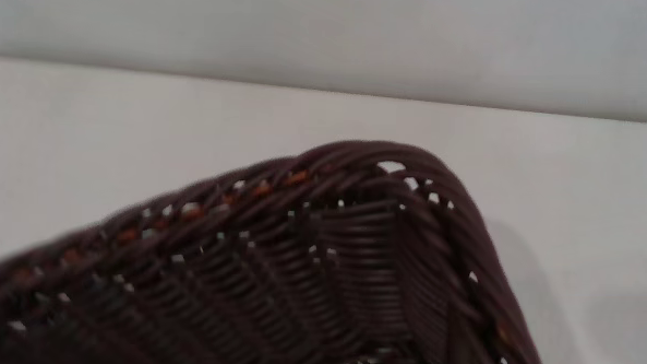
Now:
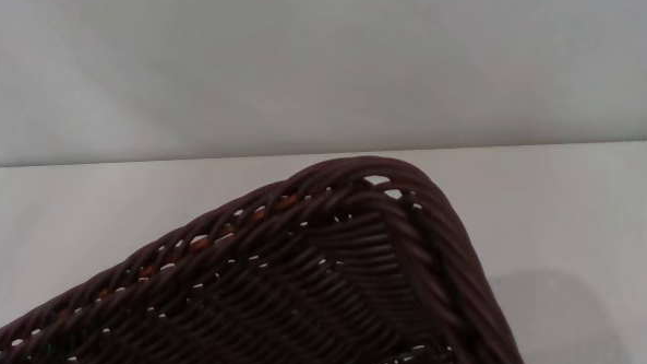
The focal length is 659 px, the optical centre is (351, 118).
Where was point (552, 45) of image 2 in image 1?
[369, 7]
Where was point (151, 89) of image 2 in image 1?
out of view
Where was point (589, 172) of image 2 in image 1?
[392, 134]
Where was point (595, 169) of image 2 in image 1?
[397, 133]
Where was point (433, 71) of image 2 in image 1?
[252, 17]
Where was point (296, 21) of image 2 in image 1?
out of view
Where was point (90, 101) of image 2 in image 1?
out of view
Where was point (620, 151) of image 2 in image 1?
[423, 116]
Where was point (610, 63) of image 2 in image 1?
[423, 32]
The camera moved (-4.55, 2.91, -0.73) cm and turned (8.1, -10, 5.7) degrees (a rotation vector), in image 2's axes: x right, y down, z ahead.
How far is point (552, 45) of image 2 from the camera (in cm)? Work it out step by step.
Match in image 1: (369, 7)
Lens distortion: small
Without the rotation = (369, 7) rotated by (-8.1, 10, -5.7) degrees = (478, 93)
Parallax in x = 478 - 552 = -74 px
Pixels from centre = 478 - 351 = 127 px
Depth = (focal length * move right - pixels from centre * move ahead) / parallax = (659 * (-4.55) - 127 * (-0.73)) / (-74) = (-2998.45 - (-92.71)) / (-74) = -2905.74 / (-74) = 39.3 cm
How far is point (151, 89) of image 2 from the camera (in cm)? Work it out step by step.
Match in image 1: out of view, so can't triangulate
Depth by eye ~ 48.5 cm
